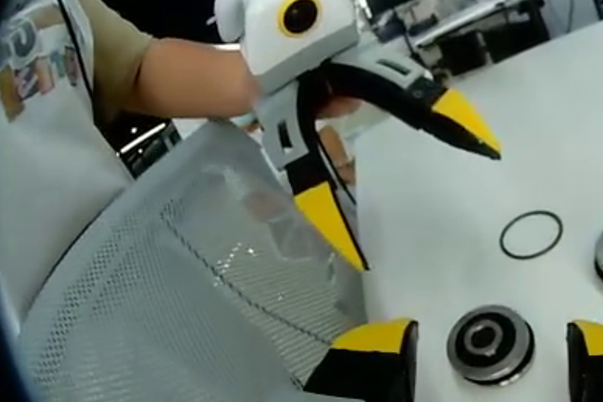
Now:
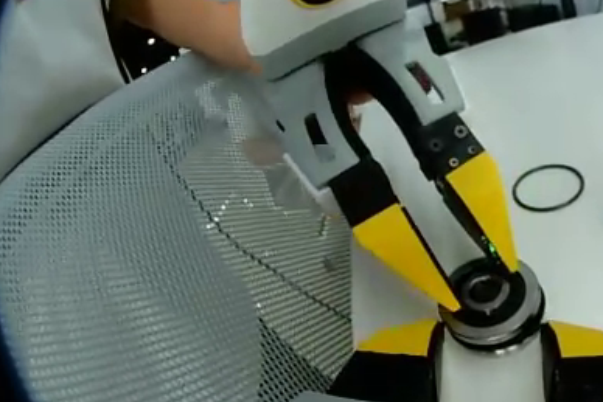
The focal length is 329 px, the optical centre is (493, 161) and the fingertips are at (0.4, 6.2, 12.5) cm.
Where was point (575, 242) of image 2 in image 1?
[557, 284]
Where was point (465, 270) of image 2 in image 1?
[465, 320]
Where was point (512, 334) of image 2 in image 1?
[513, 366]
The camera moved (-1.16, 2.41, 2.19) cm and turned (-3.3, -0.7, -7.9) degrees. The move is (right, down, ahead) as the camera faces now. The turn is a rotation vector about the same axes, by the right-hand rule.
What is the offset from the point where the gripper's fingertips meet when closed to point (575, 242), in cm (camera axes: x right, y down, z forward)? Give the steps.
Same point in image 1: (557, 284)
Lens distortion: small
Corrected for the turn = (557, 284) rotated by (3.3, 0.7, 7.9) degrees = (544, 271)
Parallax in x = 544 - 575 = -31 px
Pixels from centre = 544 - 493 = 51 px
Depth = (focal length × move right - pixels from centre × move ahead) / parallax = (329 × (-1.16) - 51 × 2.19) / (-31) = (-381.64 - 111.69) / (-31) = -493.33 / (-31) = 15.9 cm
Right of the camera ≈ 4.2 cm
Down from the camera ≈ 4.1 cm
Offset = (right, down, depth) - fingertips = (4.2, 4.1, 15.9) - (0.4, 6.2, 12.5) = (3.8, -2.1, 3.4) cm
If I closed now, would that point be between the fingertips? no
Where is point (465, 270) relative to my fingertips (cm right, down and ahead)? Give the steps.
Same point in image 1: (465, 320)
Lens distortion: too large to triangulate
Depth by eye ≈ 13.5 cm
Right of the camera ≈ -1.2 cm
Down from the camera ≈ 4.7 cm
Offset = (right, down, depth) - fingertips = (-1.2, 4.7, 13.5) - (0.4, 6.2, 12.5) = (-1.6, -1.5, 1.0) cm
If I closed now, would that point be between the fingertips? maybe
